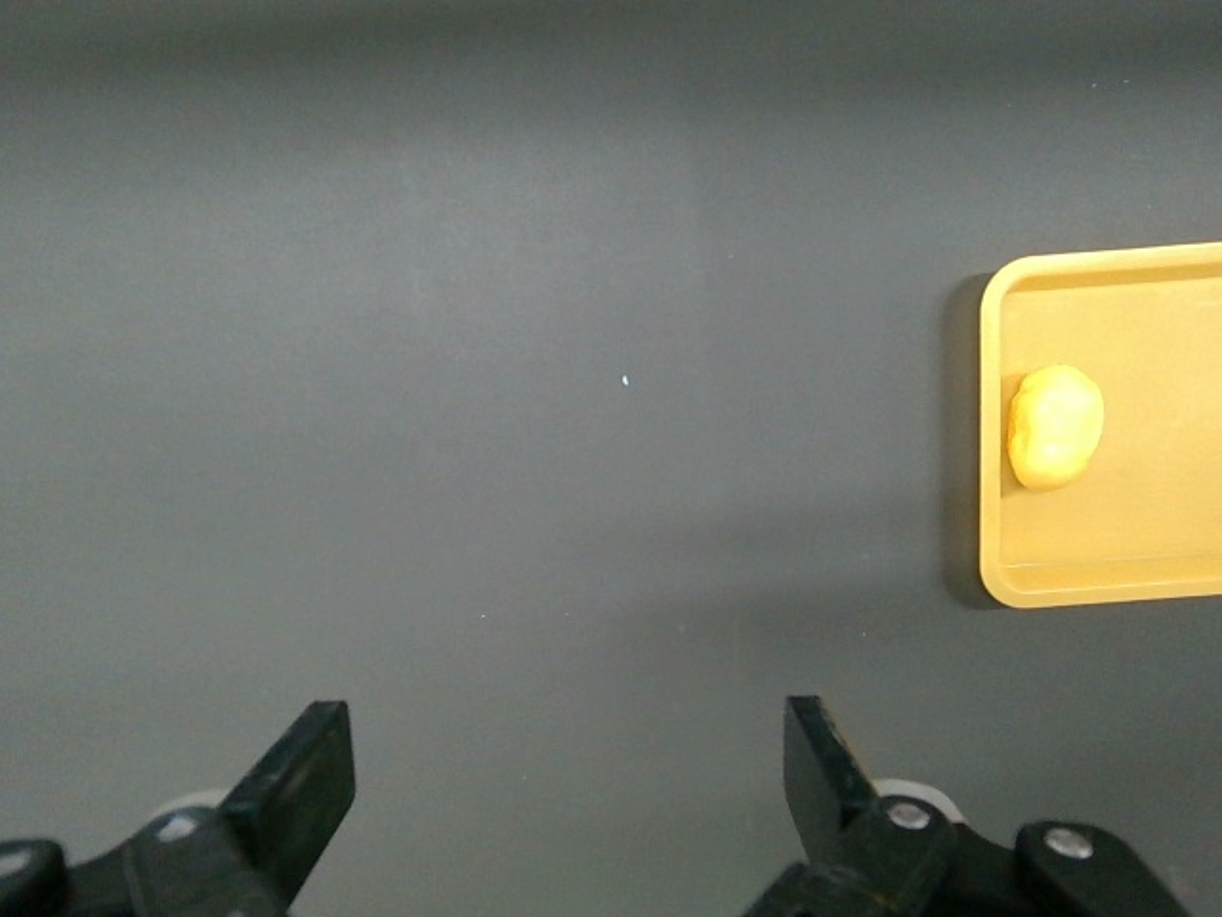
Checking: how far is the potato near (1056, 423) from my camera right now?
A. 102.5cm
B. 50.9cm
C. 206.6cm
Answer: B
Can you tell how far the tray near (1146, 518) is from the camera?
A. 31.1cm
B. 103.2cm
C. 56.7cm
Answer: C
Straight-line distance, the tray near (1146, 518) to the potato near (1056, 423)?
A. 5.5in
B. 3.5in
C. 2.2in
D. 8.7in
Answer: A
